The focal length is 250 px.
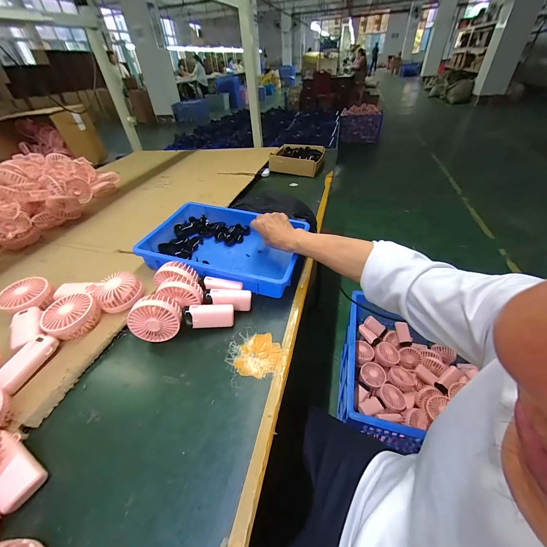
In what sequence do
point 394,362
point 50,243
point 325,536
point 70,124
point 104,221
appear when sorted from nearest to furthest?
1. point 325,536
2. point 50,243
3. point 104,221
4. point 394,362
5. point 70,124

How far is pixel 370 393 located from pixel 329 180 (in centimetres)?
80.4

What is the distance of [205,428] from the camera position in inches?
14.23

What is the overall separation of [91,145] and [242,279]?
1.325 metres

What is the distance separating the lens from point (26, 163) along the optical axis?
851 millimetres

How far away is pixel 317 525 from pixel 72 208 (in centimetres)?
102.5

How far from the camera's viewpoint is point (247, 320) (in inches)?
19.80

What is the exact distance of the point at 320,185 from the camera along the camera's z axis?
1001 mm

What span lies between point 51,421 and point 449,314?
1.876ft

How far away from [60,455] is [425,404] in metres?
0.873

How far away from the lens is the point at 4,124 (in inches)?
46.52

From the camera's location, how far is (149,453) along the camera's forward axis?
0.337 m

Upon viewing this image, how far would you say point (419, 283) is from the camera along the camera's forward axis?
33.6 centimetres

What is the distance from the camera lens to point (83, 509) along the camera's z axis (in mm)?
298

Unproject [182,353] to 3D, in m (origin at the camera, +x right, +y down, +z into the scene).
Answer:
(-0.166, 0.145, 0.458)

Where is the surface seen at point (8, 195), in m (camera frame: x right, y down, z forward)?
(-0.777, -0.228, 0.738)

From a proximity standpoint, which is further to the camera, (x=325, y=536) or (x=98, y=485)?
(x=325, y=536)

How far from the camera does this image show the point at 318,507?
44.6 cm

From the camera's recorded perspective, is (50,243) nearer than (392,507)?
No

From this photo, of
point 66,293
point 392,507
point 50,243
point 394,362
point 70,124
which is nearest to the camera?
point 392,507

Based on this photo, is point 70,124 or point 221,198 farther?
point 70,124

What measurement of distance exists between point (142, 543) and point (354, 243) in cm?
48.7

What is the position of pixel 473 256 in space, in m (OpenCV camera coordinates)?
(1.310, -0.109, 1.651)
